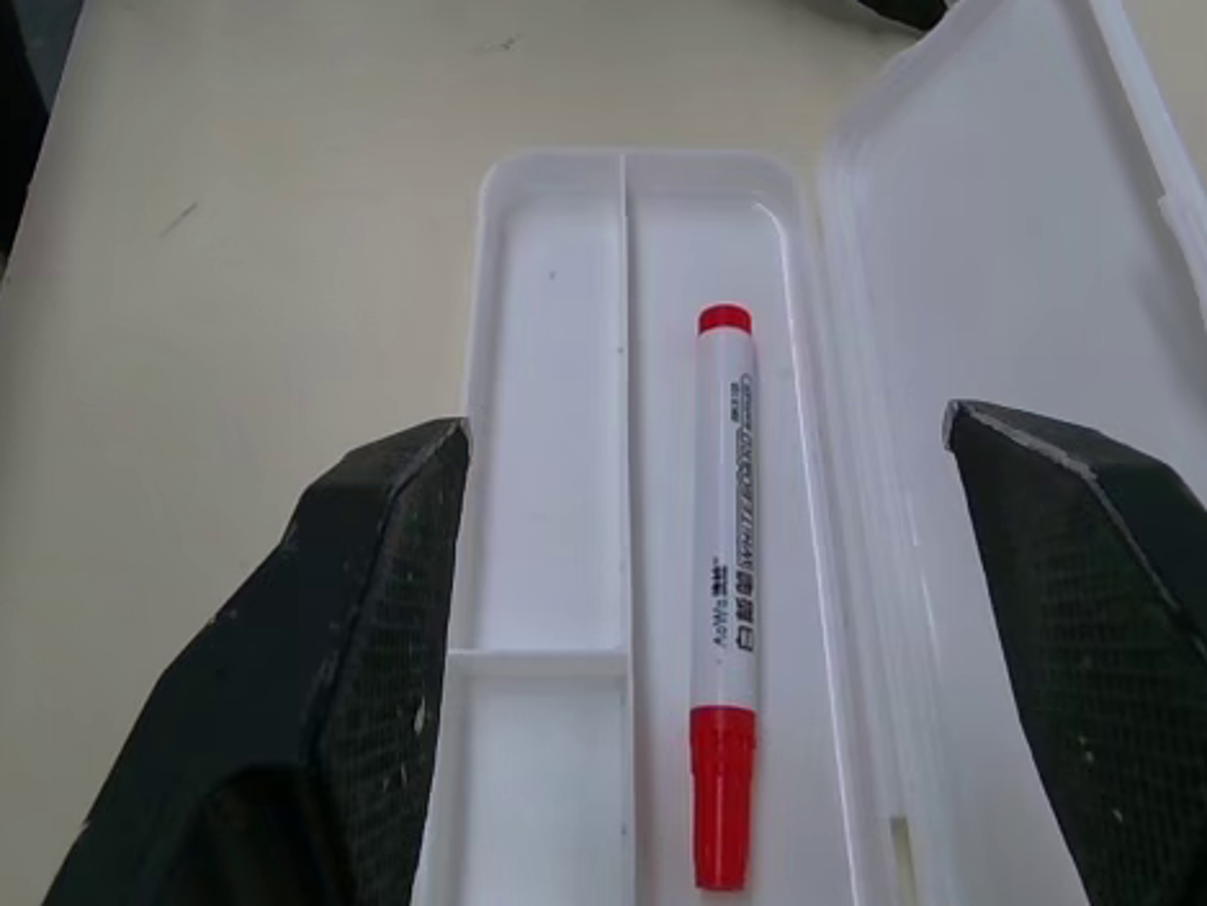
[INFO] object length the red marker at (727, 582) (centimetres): 12.9
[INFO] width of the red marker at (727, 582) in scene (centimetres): 1.3
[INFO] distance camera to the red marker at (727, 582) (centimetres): 21.7
